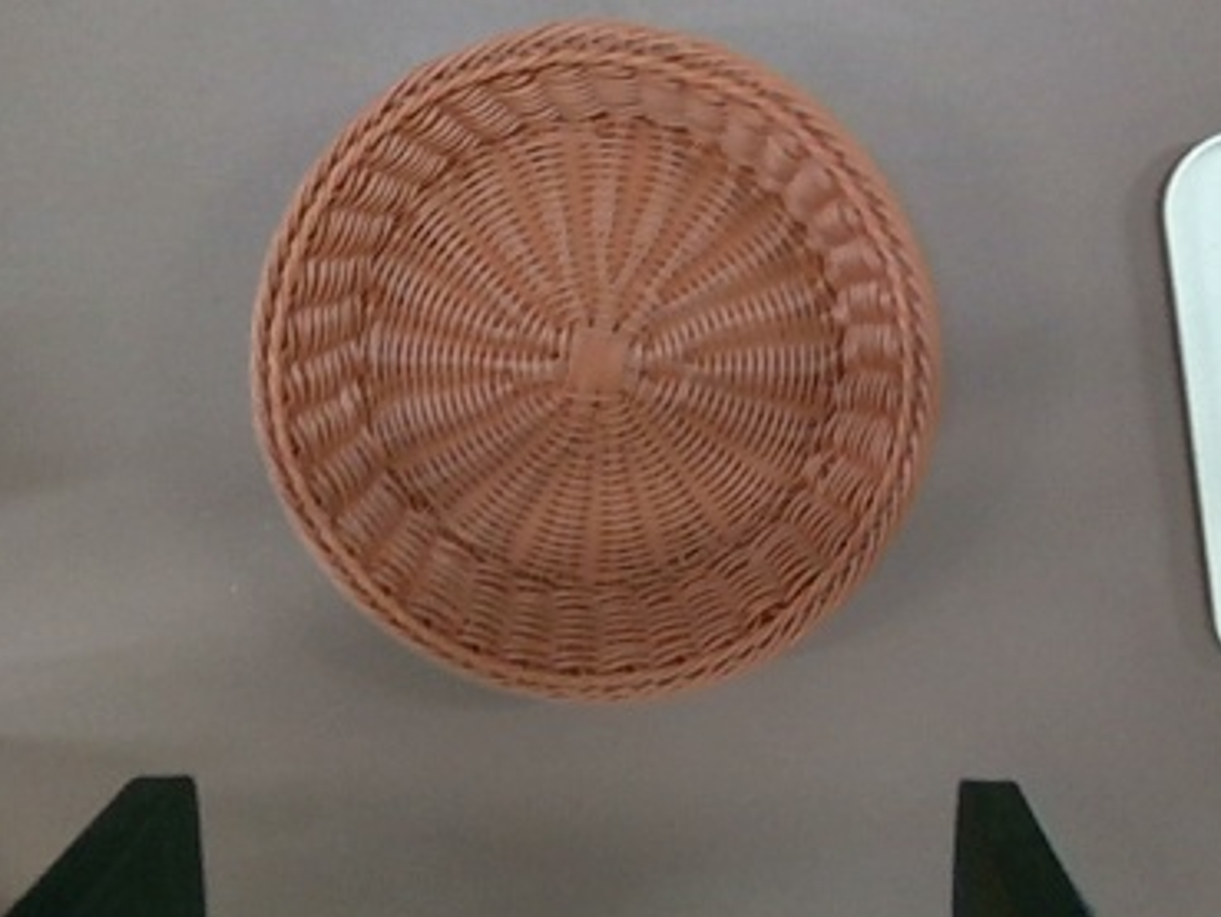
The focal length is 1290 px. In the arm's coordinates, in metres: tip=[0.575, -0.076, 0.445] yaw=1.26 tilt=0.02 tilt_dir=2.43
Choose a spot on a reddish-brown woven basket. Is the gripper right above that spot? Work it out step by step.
Reddish-brown woven basket: at (597, 355)
Spot straight below the gripper: (644, 365)
Gap right in the picture ≈ -0.022 m
Gap up in the picture ≈ 0.004 m
Picture right, in the arm's axes = (cos(yaw), sin(yaw)) = (cos(1.26), sin(1.26)) = (0.306, 0.952)
Picture up, in the arm's axes = (-sin(yaw), cos(yaw)) = (-0.952, 0.306)
Move = gap right × picture right + gap up × picture up = -0.022 × (0.306, 0.952) + 0.004 × (-0.952, 0.306) = (-0.011, -0.020) m
New position = tip + move = (0.575, -0.076) + (-0.011, -0.020) = (0.564, -0.096) m
Length of the move = √((-0.011)² + (-0.020)²) = 0.023 m
Lined up (within 0.02 m)? 0.023 ≥ 0.02, so no
